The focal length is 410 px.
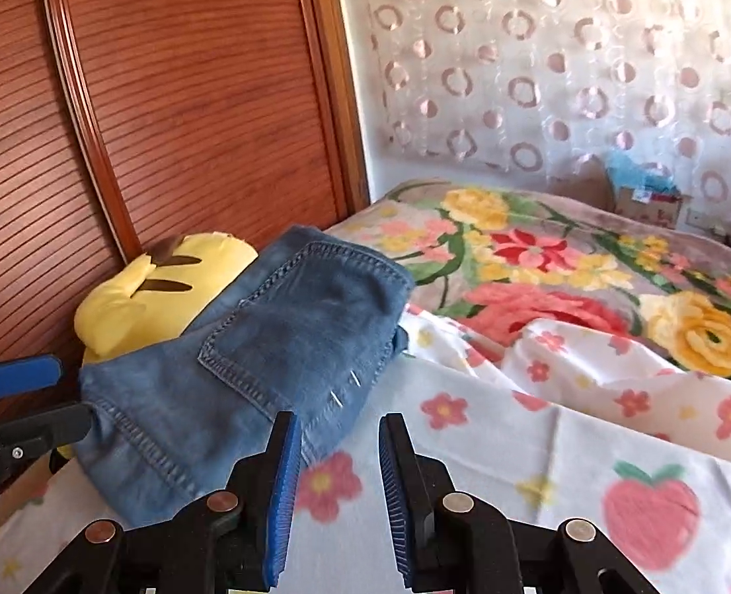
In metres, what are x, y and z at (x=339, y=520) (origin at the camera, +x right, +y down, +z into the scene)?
(-0.015, 0.143, 0.242)

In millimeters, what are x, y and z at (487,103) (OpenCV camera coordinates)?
(561, -881, 1704)

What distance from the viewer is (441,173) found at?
79.39 inches

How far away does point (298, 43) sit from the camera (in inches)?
36.92

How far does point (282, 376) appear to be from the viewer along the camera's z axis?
0.286 metres

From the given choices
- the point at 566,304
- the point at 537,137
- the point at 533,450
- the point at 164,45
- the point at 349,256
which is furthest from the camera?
the point at 537,137

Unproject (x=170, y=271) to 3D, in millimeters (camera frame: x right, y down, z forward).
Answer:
(-324, -46, 645)

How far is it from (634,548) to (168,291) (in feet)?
2.190

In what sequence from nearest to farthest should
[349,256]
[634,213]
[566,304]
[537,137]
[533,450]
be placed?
[533,450] → [349,256] → [566,304] → [634,213] → [537,137]

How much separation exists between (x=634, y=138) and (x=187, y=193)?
1.721 metres

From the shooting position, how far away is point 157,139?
68.1 centimetres

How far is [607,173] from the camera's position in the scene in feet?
5.032

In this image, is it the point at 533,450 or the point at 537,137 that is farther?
the point at 537,137

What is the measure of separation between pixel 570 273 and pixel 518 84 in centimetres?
111.2

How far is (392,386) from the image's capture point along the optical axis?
340mm

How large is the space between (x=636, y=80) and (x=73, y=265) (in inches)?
77.37

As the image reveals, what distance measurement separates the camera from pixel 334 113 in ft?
3.652

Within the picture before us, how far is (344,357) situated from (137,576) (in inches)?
9.46

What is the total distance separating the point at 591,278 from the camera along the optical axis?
2.934ft

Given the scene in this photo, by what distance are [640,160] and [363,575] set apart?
6.243 ft

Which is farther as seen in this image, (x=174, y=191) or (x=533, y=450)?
(x=174, y=191)

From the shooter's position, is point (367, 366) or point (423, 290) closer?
point (367, 366)

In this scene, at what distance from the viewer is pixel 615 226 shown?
1082mm
